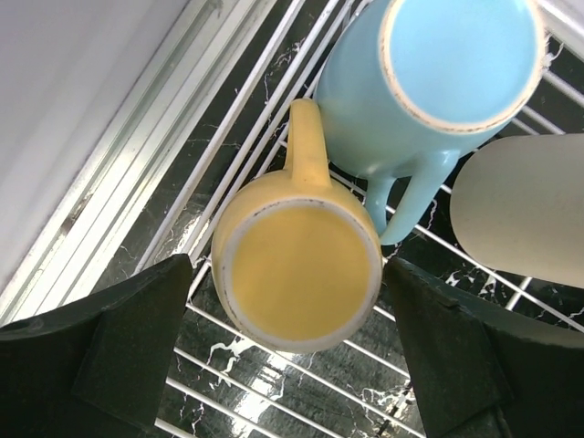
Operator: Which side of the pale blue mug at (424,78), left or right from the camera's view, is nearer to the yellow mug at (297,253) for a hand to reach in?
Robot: left
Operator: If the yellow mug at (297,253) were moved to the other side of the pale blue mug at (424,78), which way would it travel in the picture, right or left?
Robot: right
